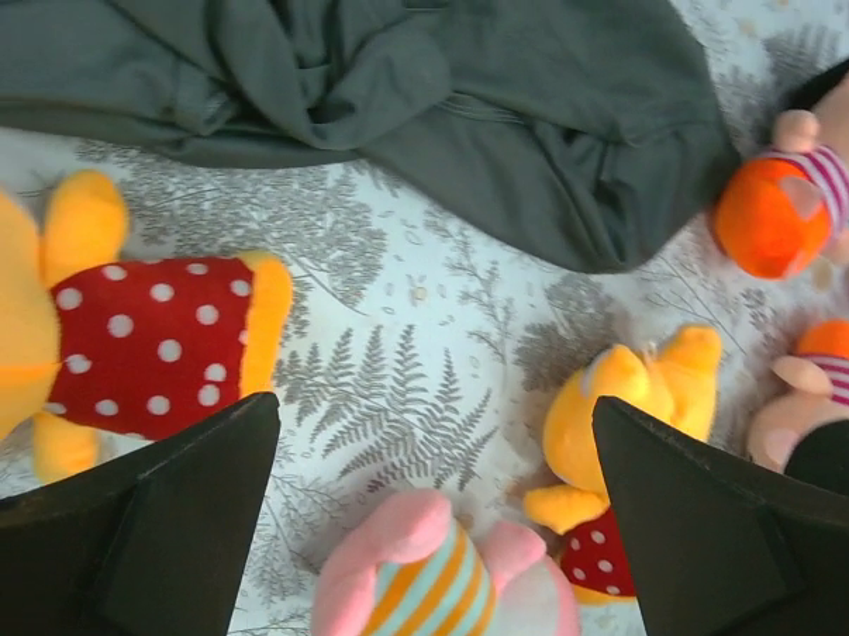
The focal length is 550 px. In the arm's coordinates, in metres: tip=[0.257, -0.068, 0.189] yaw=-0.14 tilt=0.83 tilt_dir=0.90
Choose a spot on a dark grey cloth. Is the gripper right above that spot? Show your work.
Dark grey cloth: at (561, 123)
Where the gripper would land: (284, 323)
Error right in the image ≈ 0.151 m
Error up in the image ≈ 0.109 m
Image right, in the arm's axes = (cos(yaw), sin(yaw)) = (cos(-0.14), sin(-0.14)) = (0.990, -0.140)
Image up, in the arm's axes = (-sin(yaw), cos(yaw)) = (0.140, 0.990)
Move = error right × image right + error up × image up = 0.151 × (0.990, -0.140) + 0.109 × (0.140, 0.990) = (0.165, 0.087) m
Target = tip + move = (0.257, -0.068) + (0.165, 0.087) = (0.422, 0.019) m
Length of the move = √(0.165² + 0.087²) = 0.187 m
Lined up (within 0.02 m)? 0.187 ≥ 0.02, so no
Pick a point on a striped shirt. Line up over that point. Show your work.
Striped shirt: at (432, 612)
Where the gripper would land: (284, 323)
Error right in the image ≈ 0.055 m
Error up in the image ≈ -0.151 m
Image right, in the arm's axes = (cos(yaw), sin(yaw)) = (cos(-0.14), sin(-0.14)) = (0.990, -0.140)
Image up, in the arm's axes = (-sin(yaw), cos(yaw)) = (0.140, 0.990)
Move = error right × image right + error up × image up = 0.055 × (0.990, -0.140) + (-0.151) × (0.140, 0.990) = (0.033, -0.157) m
Target = tip + move = (0.257, -0.068) + (0.033, -0.157) = (0.290, -0.225) m
Length of the move = √(0.033² + (-0.157)²) = 0.160 m
Lined up before moving (within 0.02 m)? 0.160 ≥ 0.02, so no
